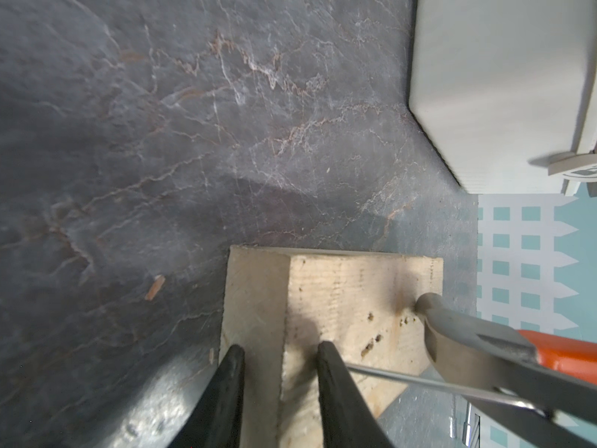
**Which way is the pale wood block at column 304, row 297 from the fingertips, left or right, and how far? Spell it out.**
One centimetre to the right.

